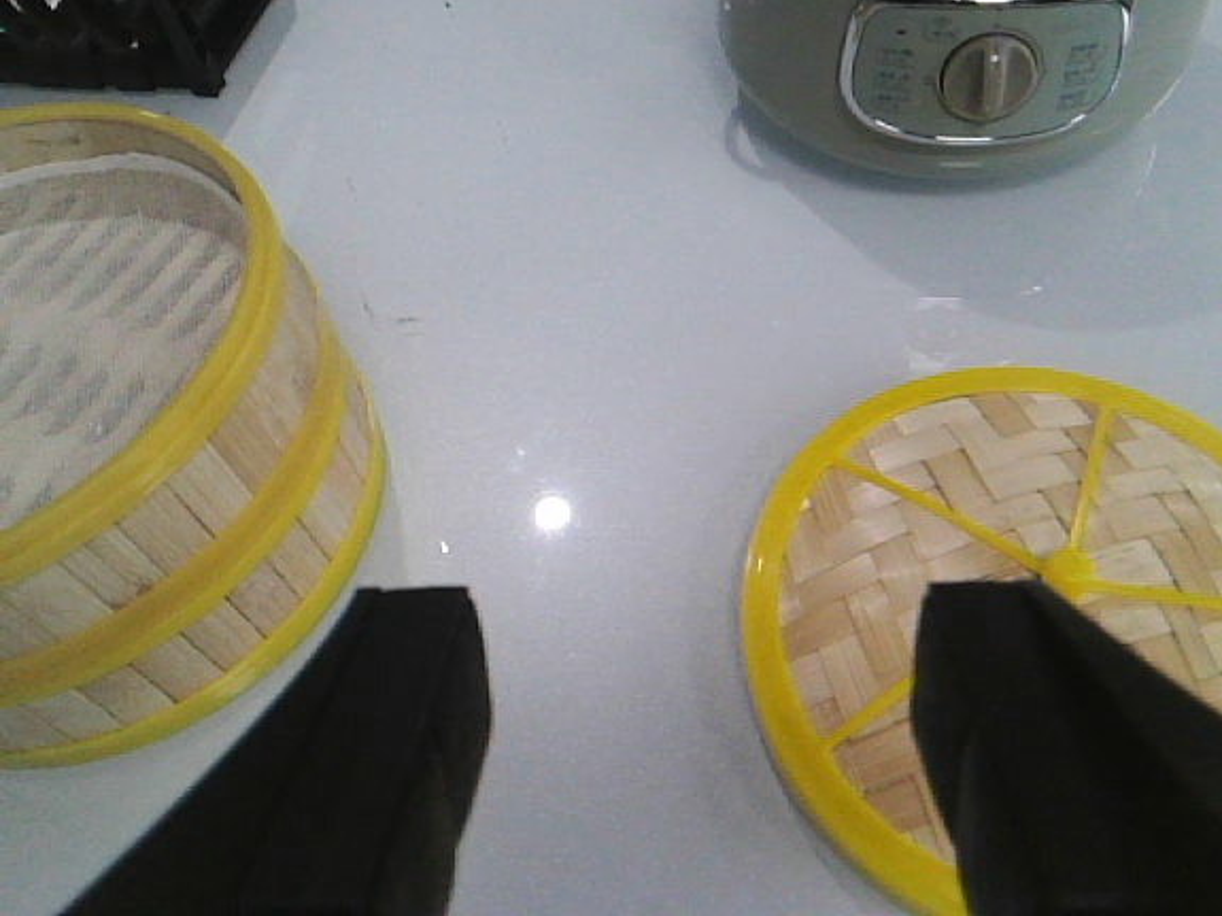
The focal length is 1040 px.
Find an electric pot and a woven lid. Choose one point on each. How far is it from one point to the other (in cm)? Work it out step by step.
Electric pot: pixel (923, 35), depth ≈ 44.3 cm
Woven lid: pixel (1074, 481), depth ≈ 39.3 cm
Offset across the image ≈ 18.8 cm
Depth offset = 44.3 − 39.3 = 5.0 cm
Distance = √(offset across the image² + depth offset²) = √(18.8² + 5.0²) = 19.5 cm
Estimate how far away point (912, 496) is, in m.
0.394
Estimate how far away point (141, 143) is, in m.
0.413
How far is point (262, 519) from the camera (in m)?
0.362
